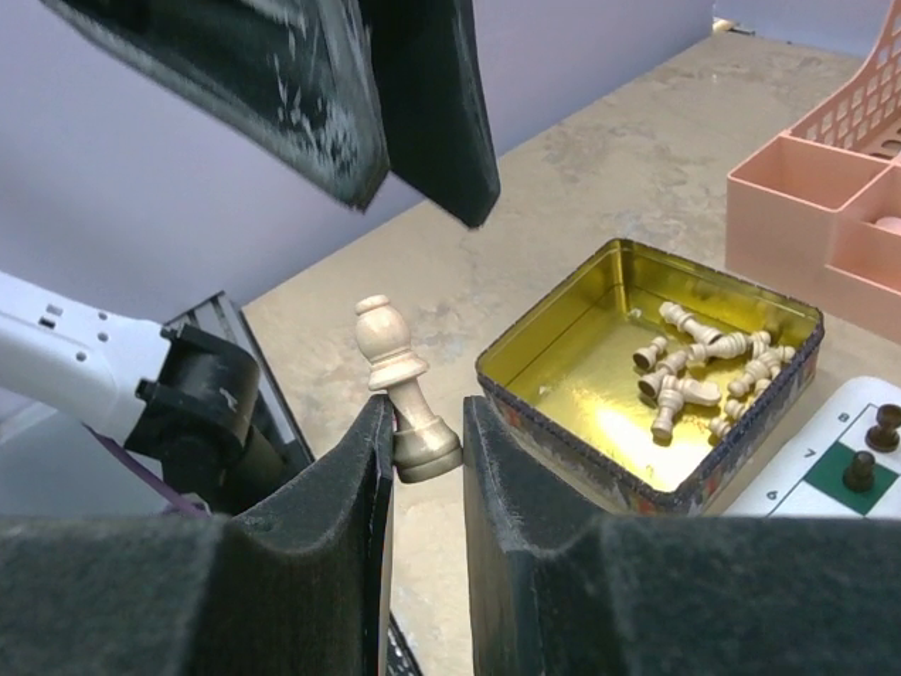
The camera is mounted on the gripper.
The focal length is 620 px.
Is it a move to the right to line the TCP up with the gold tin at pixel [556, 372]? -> yes
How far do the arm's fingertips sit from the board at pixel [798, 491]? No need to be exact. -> 0.32m
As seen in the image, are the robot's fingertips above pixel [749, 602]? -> yes
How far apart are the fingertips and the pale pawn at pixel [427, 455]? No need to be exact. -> 0.02m
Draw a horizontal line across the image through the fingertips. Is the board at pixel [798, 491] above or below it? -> below
